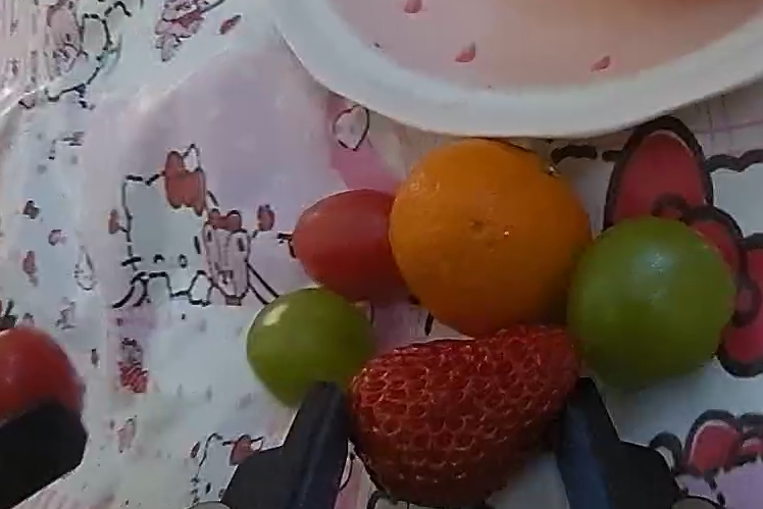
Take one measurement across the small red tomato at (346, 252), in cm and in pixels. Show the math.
True span ≈ 2.8 cm
Opposite edges: (337, 192), (355, 301)
Apparent span = √((355 - 337)² + (301 - 192)²) = 110 px
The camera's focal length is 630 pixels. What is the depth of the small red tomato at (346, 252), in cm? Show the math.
Distance from the camera = focal length × true span / apparent span = 630 × 2.8 / 110 = 16.0 cm
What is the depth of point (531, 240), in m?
0.119
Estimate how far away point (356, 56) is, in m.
0.163
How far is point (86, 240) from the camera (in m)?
0.221
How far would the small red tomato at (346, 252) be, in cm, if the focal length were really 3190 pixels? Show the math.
Distance from the camera = focal length × true span / apparent span = 3190 × 2.8 / 110 = 81.2 cm
